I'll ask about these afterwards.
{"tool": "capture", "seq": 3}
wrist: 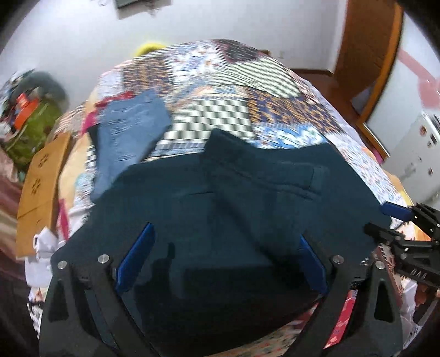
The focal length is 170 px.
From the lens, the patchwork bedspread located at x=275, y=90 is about 41.3 cm away.
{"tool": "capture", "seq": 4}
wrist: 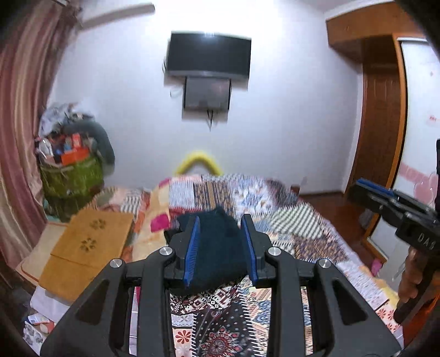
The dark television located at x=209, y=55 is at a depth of 116.6 cm.
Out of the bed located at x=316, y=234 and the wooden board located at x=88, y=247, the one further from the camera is the bed.
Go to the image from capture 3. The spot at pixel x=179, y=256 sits 13.7 cm from the camera.
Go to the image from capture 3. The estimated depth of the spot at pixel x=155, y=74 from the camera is 50.6 cm.
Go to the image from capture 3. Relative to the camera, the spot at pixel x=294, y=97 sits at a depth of 40.8 cm.
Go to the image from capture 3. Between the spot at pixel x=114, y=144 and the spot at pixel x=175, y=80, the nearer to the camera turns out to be the spot at pixel x=114, y=144.
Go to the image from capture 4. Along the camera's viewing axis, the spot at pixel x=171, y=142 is 148.5 cm out.
